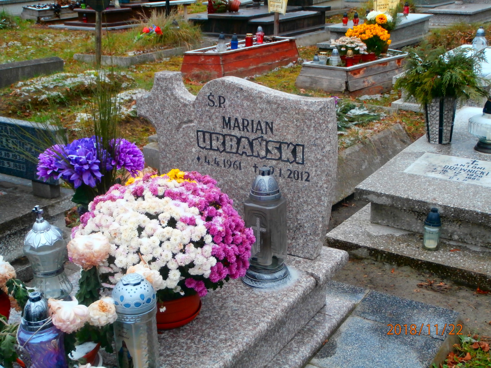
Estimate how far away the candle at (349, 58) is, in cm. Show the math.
Endpoints: (350, 49), (348, 66)
Physical size ≈ 18.9 cm
Size in the image = √((350 − 348)² + (66 − 49)²) = 17 px
Focal length ≈ 670 px
Distance from the camera = focal length × physical size / size in the image = 670 × 18.9 / 17 = 744.9 cm
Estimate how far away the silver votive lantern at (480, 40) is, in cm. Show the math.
Endpoints: (480, 26), (480, 50)
Physical size ≈ 23.2 cm
Size in the image = 50 − 26 = 24 px
Distance from the camera = focal length × physical size / size in the image = 670 × 23.2 / 24 = 647.7 cm
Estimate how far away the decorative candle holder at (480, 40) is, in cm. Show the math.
Endpoints: (479, 27), (484, 49)
Physical size ≈ 20.9 cm
Size in the image = √((484 − 479)² + (49 − 27)²) = 23 px
Distance from the camera = focal length × physical size / size in the image = 670 × 20.9 / 23 = 608.8 cm
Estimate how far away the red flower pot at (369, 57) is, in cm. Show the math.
Endpoints: (361, 59), (376, 56)
Physical size ≈ 16.0 cm
Size in the image = √((376 − 361)² + (59 − 56)²) = 15 px
Distance from the camera = focal length × physical size / size in the image = 670 × 16.0 / 15 = 714.7 cm
